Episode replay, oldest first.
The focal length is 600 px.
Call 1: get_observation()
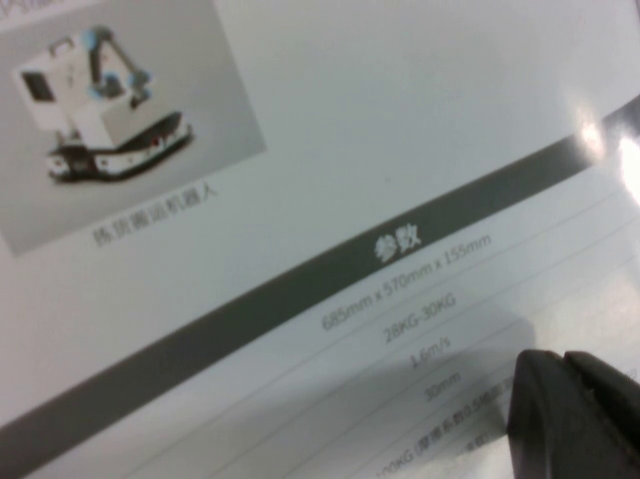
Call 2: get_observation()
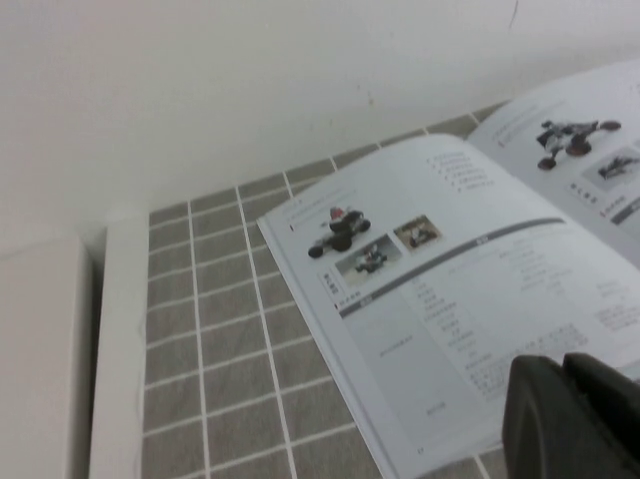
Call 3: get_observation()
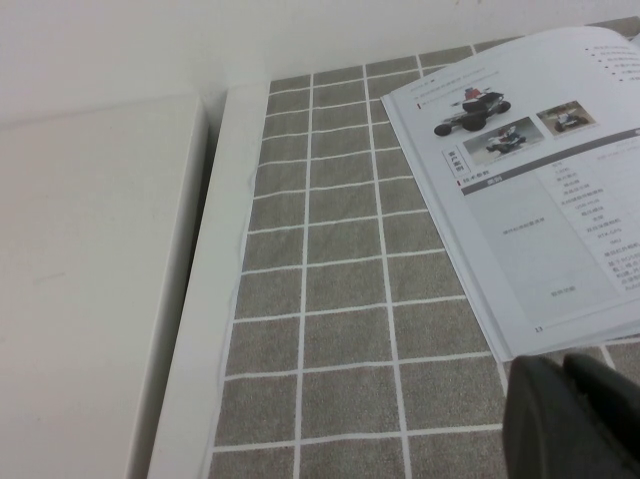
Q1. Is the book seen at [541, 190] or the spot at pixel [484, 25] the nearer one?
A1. The book seen at [541, 190]

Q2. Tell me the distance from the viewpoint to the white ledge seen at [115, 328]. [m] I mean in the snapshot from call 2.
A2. Around 0.478 m

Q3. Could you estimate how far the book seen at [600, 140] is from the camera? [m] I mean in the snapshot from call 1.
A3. Around 0.132 m

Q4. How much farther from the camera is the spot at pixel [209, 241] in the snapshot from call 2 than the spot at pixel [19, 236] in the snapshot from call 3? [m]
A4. 0.075 m

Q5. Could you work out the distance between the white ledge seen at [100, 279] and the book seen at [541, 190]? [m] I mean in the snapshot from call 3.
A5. Around 0.293 m

